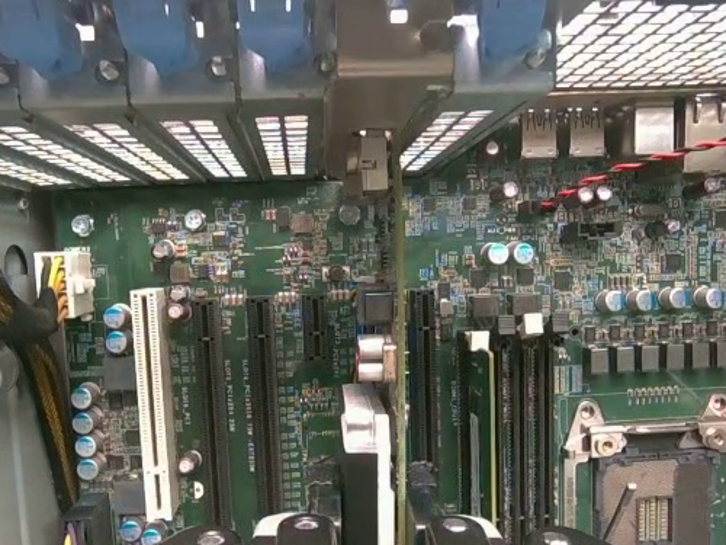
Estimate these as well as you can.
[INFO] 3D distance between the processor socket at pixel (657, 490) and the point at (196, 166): 218 millimetres
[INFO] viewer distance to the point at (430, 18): 109 millimetres
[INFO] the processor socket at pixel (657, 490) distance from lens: 233 millimetres
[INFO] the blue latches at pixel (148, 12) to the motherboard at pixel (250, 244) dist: 129 millimetres
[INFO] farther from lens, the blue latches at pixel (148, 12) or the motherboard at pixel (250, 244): the motherboard
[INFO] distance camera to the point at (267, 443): 218 millimetres
